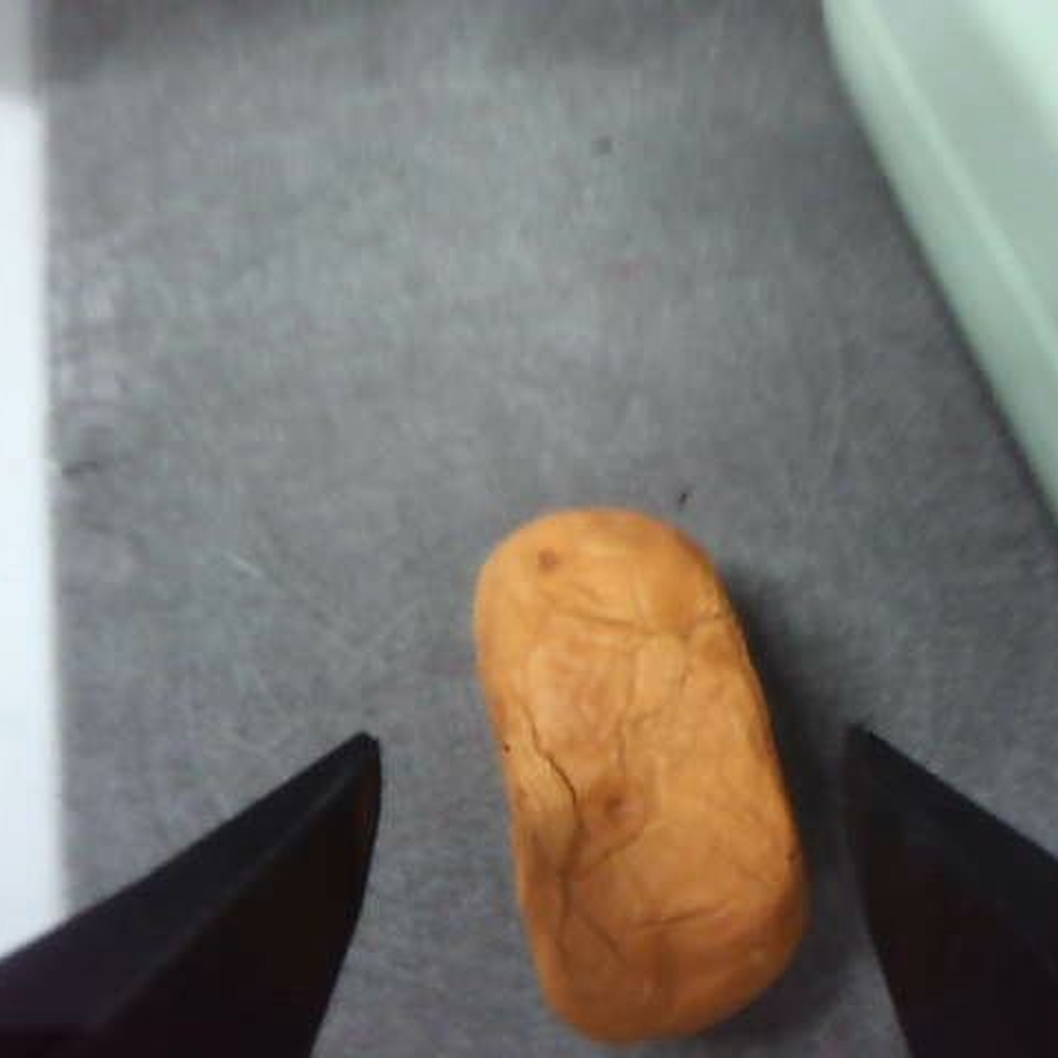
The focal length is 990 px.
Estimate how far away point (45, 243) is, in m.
0.267
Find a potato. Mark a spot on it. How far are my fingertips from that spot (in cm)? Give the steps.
Where the fingertips would meet: pixel (616, 764), depth ≈ 12.3 cm
Potato: pixel (662, 882), depth ≈ 14.8 cm
Forward = object depth − fingertip depth = 14.8 − 12.3 = 2.5 cm
Right of the fingertips ≈ 0.7 cm
Down from the fingertips ≈ 2.4 cm
Total distance = √(forward² + right² + down²) = √(2.5² + 0.7² + 2.4²) = 3.5 cm
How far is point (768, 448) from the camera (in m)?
0.228
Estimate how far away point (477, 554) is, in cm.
22.1
